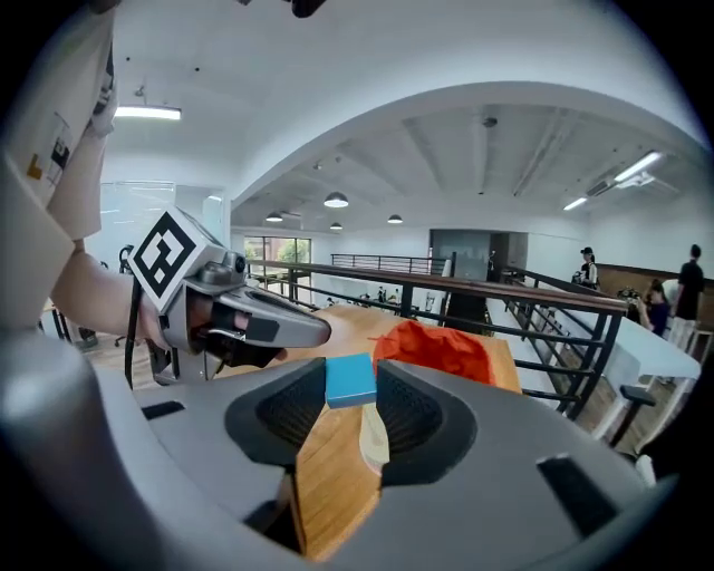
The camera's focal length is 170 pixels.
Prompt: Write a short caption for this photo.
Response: A wrist-level view of a gripper working over a table beside a railing in a bright, white-walled indoor space.

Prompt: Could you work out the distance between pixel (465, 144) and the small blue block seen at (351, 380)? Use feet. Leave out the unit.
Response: 16

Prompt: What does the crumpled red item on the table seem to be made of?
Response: Fabric or a similar soft material

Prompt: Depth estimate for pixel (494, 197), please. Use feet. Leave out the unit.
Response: 15

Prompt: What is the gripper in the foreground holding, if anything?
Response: It is holding a small blue block between its dark fingertips.

